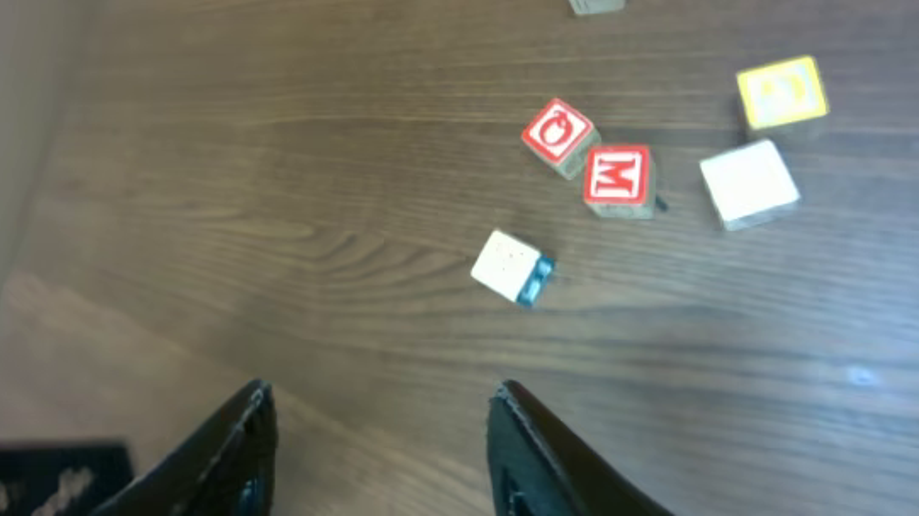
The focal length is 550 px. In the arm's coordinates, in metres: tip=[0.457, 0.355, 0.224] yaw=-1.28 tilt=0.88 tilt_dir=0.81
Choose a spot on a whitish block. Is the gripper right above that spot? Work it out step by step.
Whitish block: at (748, 179)
Going straight down, the gripper lands at: (614, 391)
Error right in the image ≈ 0.074 m
Error up in the image ≈ 0.094 m
Image right, in the arm's axes = (cos(yaw), sin(yaw)) = (cos(-1.28), sin(-1.28)) = (0.287, -0.958)
Image up, in the arm's axes = (-sin(yaw), cos(yaw)) = (0.958, 0.287)
Move = error right × image right + error up × image up = 0.074 × (0.287, -0.958) + 0.094 × (0.958, 0.287) = (0.111, -0.044) m
Target = tip + move = (0.457, 0.355) + (0.111, -0.044) = (0.568, 0.311) m
Distance to move = √(0.111² + (-0.044)²) = 0.119 m
Lined up (within 0.02 m)? 0.119 ≥ 0.02, so no
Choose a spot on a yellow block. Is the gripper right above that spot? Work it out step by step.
Yellow block: at (782, 90)
Going straight down, the gripper lands at: (614, 391)
Error right in the image ≈ 0.094 m
Error up in the image ≈ 0.133 m
Image right, in the arm's axes = (cos(yaw), sin(yaw)) = (cos(-1.28), sin(-1.28)) = (0.287, -0.958)
Image up, in the arm's axes = (-sin(yaw), cos(yaw)) = (0.958, 0.287)
Move = error right × image right + error up × image up = 0.094 × (0.287, -0.958) + 0.133 × (0.958, 0.287) = (0.154, -0.052) m
Target = tip + move = (0.457, 0.355) + (0.154, -0.052) = (0.611, 0.303) m
Distance to move = √(0.154² + (-0.052)²) = 0.163 m
Lined up (within 0.02 m)? 0.163 ≥ 0.02, so no
